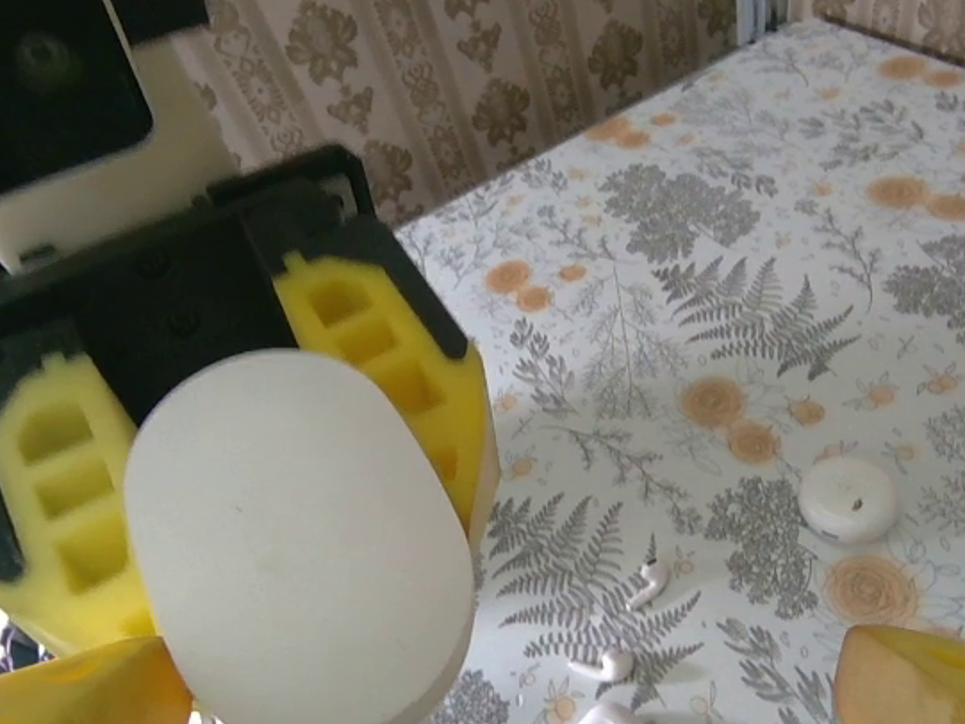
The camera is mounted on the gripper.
lateral move to align with the tiny white earbud @ 616,664 ... right by 2 inches
approach-axis distance from the fingertips to the tiny white earbud @ 616,664 ... 8 inches
